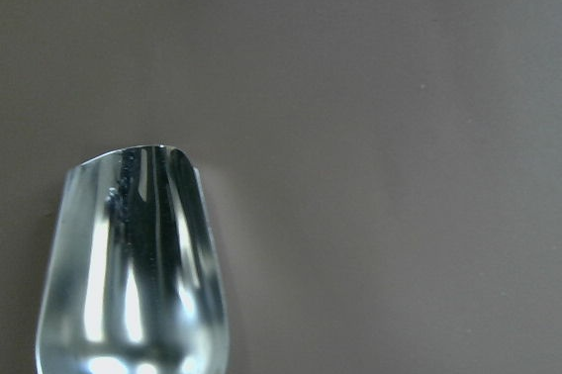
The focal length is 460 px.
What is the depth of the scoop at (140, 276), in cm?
26.9
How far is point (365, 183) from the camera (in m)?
0.26
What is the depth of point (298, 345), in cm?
26.8
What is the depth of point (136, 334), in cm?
26.0
